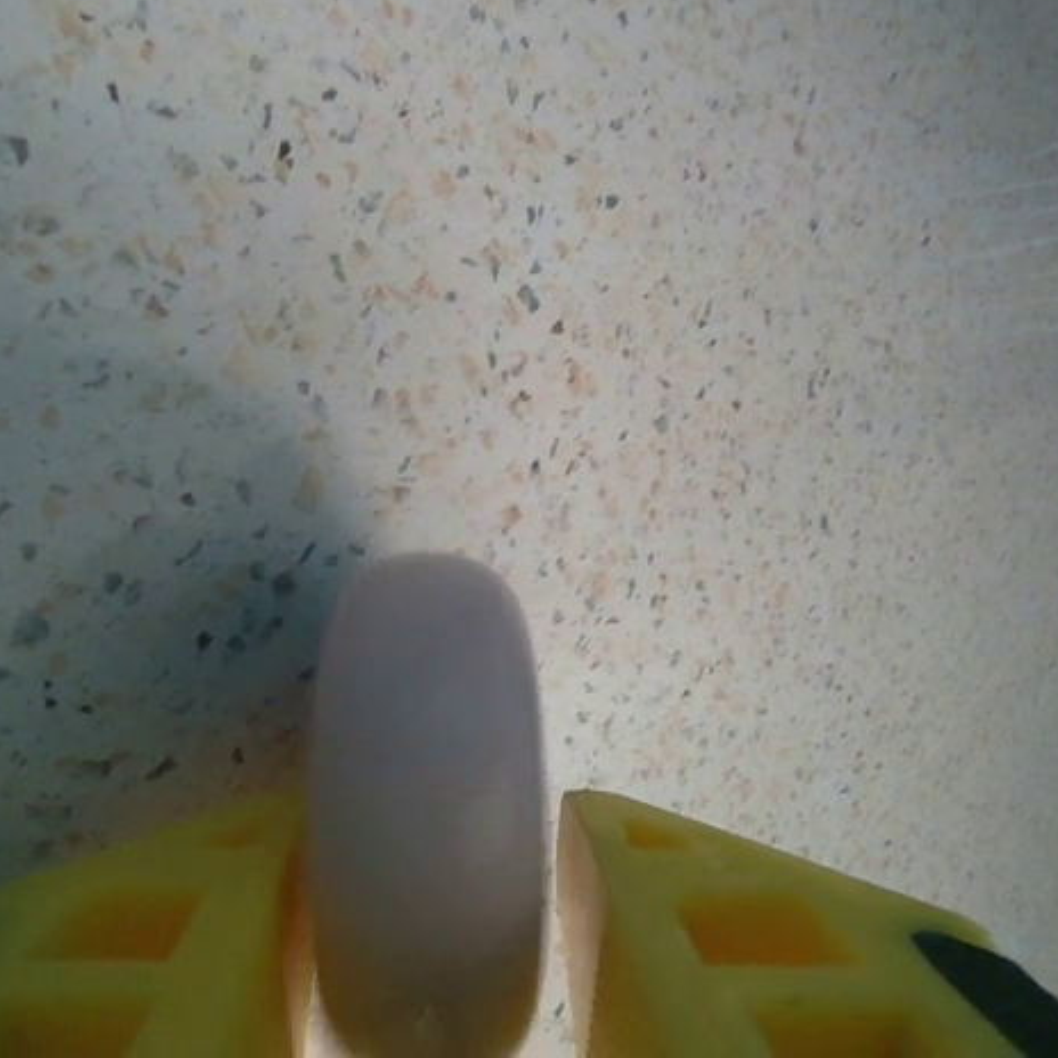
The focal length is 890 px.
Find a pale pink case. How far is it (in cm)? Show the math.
Position in the image: (425, 810)
Edges: (308, 806), (546, 806)
Span in pixels = 546 − 308 = 238 px
Actual span ≈ 1.8 cm
Distance from the camera = focal length × actual span / span in pixels = 890 × 1.8 / 238 = 6.7 cm
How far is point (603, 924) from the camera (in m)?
0.070
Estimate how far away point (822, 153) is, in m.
0.201
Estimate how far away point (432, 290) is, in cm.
12.0
